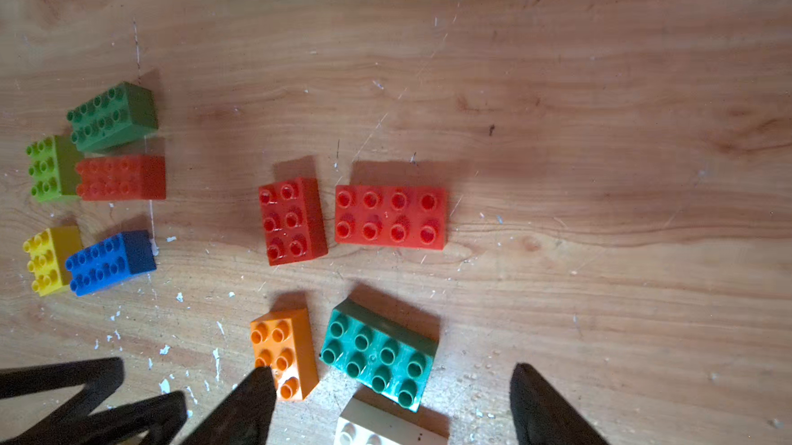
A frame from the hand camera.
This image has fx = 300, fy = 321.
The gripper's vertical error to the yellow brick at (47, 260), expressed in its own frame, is 6 cm down.
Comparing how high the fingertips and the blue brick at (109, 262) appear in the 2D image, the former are lower.
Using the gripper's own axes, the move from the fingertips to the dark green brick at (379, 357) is 1 cm left, 5 cm down and 5 cm forward.
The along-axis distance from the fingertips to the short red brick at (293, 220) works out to 10 cm.
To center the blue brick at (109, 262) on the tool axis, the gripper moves 23 cm left and 5 cm down.
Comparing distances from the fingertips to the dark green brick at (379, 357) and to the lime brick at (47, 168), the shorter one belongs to the dark green brick.
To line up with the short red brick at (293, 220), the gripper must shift left.
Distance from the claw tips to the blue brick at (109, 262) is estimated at 27 cm.
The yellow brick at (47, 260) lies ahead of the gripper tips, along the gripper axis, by 15 cm.
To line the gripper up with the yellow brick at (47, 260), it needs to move 30 cm left.
